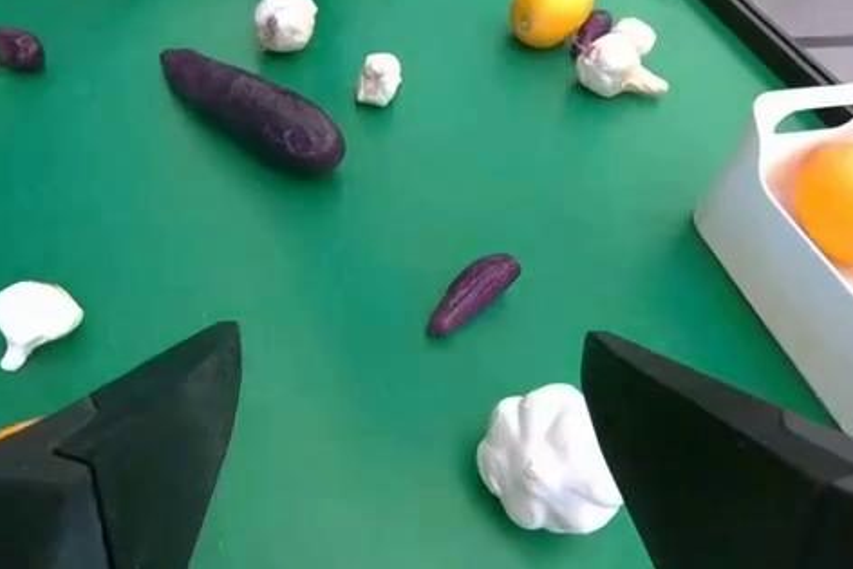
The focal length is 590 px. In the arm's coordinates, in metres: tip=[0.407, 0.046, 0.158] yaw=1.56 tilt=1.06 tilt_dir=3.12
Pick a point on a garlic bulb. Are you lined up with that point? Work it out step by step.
Garlic bulb: pixel (552, 459)
Where the gripper would land if it went straight down: (385, 554)
Gap right in the image ≈ 0.060 m
Gap up in the image ≈ 0.024 m
Image right, in the arm's axes = (cos(yaw), sin(yaw)) = (cos(1.56), sin(1.56)) = (0.011, 1.000)
Image up, in the arm's axes = (-sin(yaw), cos(yaw)) = (-1.000, 0.011)
Move = gap right × image right + gap up × image up = 0.060 × (0.011, 1.000) + 0.024 × (-1.000, 0.011) = (-0.023, 0.060) m
Goal = tip + move = (0.407, 0.046) + (-0.023, 0.060) = (0.384, 0.106) m
Length of the move = √((-0.023)² + 0.060²) = 0.064 m
Lined up (within 0.02 m)? 0.064 ≥ 0.02, so no
